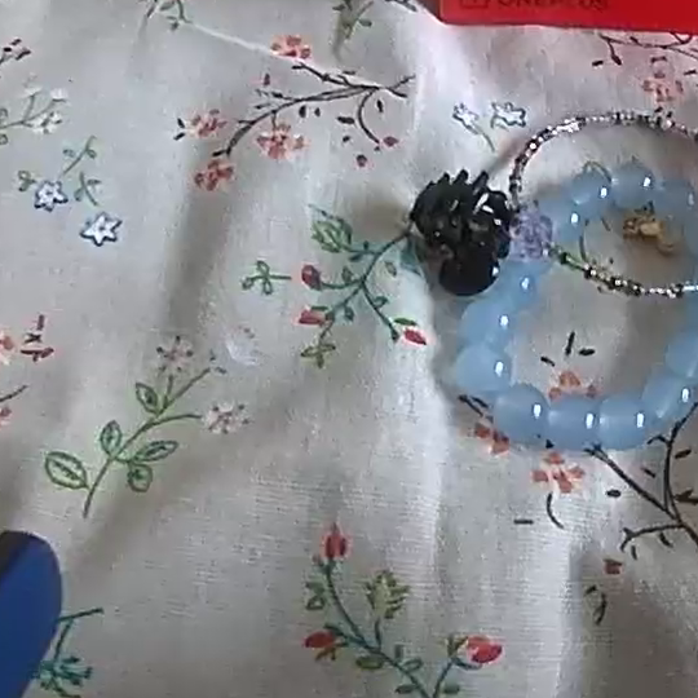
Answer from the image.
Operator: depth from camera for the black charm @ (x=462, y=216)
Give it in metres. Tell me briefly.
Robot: Looking through the camera, the black charm @ (x=462, y=216) is about 0.169 m away.
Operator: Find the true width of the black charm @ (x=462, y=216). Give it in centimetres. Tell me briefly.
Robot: A gripper closing on the black charm @ (x=462, y=216) needs an opening of about 2.1 cm.
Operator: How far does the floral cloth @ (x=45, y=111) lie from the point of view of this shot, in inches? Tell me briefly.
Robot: Looking through the camera, the floral cloth @ (x=45, y=111) is about 8.0 in away.
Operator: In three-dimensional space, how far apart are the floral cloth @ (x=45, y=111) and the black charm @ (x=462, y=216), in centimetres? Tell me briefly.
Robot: distance from the floral cloth @ (x=45, y=111) to the black charm @ (x=462, y=216) is roughly 12.2 cm
